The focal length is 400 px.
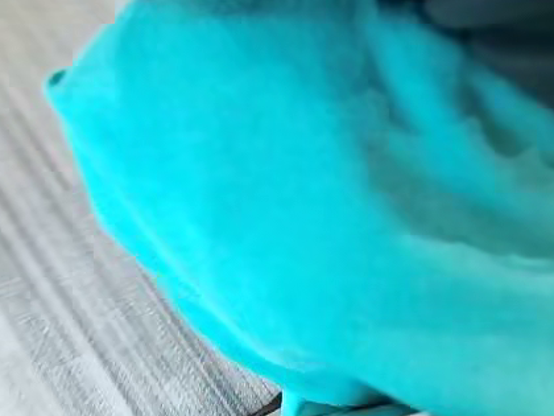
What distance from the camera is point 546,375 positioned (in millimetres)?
77

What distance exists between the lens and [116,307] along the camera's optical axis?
695mm

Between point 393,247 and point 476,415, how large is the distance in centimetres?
4.2

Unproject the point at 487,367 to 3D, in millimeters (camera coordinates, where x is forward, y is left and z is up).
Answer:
(79, -43, -33)

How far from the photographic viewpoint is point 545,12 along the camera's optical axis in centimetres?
5.7

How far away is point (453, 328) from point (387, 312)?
0.014m

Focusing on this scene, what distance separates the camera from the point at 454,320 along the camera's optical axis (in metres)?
0.077

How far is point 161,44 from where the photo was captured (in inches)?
3.17

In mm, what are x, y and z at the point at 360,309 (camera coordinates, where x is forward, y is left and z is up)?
(78, -17, -20)

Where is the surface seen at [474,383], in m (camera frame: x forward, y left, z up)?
(0.079, -0.040, -0.036)

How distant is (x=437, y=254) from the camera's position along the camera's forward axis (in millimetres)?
74

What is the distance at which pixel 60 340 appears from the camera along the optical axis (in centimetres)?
69.4

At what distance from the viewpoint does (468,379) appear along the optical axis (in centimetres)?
7.9

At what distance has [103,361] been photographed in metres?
0.680
